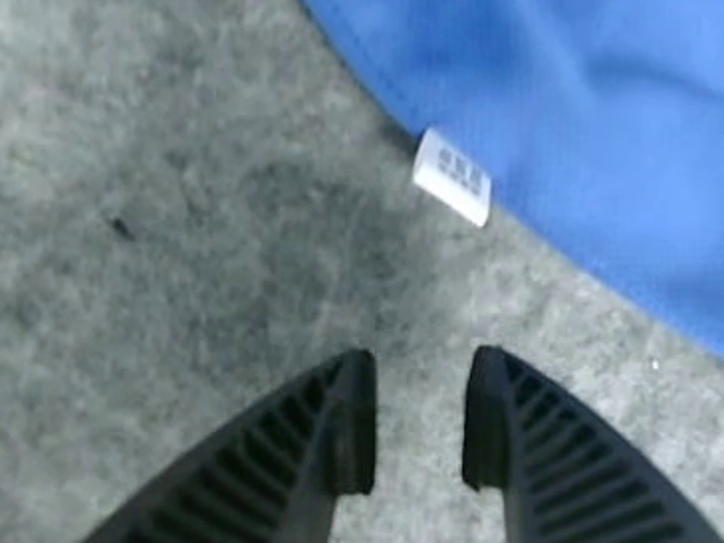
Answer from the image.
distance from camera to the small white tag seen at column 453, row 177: 16.3 cm
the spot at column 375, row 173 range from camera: 16.9 cm
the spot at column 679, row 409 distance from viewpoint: 16.0 cm
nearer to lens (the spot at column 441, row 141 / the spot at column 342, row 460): the spot at column 342, row 460
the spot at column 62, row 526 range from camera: 15.8 cm
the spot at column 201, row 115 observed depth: 17.1 cm
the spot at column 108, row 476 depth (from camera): 15.9 cm
